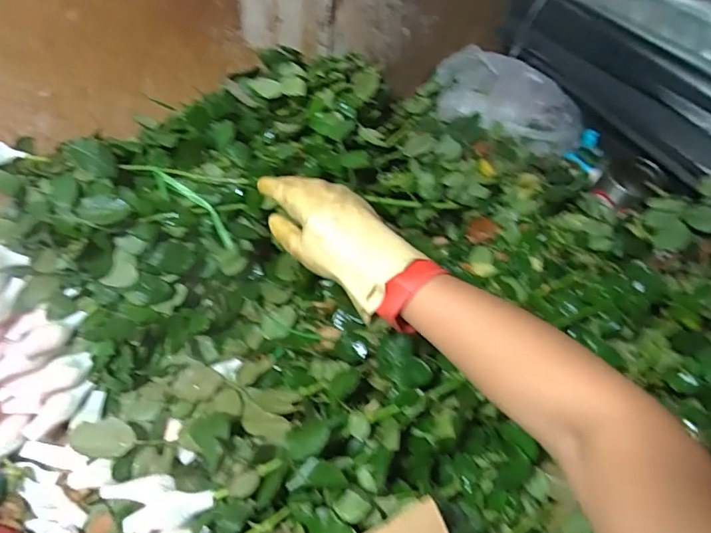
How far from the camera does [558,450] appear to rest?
0.323 m

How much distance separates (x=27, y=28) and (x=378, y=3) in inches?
20.23

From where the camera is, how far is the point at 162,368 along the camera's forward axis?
63.7 cm

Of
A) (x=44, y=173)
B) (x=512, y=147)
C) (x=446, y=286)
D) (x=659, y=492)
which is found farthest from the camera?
(x=512, y=147)

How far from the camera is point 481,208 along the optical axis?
792 mm

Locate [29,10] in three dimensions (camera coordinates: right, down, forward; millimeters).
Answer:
(-392, -308, 568)

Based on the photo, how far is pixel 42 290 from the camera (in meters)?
0.592

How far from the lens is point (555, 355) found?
331mm

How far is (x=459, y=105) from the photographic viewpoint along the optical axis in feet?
3.047

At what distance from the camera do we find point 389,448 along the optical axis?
0.472 m

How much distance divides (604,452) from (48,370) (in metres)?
0.584

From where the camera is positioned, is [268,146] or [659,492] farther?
[268,146]

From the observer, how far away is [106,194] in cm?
57.8

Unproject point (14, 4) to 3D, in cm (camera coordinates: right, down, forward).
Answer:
(-40.3, -31.0, 56.0)

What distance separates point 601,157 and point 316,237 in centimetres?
71.9

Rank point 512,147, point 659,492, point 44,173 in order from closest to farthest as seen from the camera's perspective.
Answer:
point 659,492 → point 44,173 → point 512,147

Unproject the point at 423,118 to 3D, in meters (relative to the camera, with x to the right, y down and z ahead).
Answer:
(0.136, -0.298, 0.950)

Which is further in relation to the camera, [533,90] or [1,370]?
[533,90]

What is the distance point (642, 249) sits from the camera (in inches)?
28.65

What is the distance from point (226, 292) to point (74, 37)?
38.2 cm

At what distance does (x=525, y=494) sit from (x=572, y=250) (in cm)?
42.1

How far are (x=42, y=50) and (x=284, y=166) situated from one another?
33.8cm
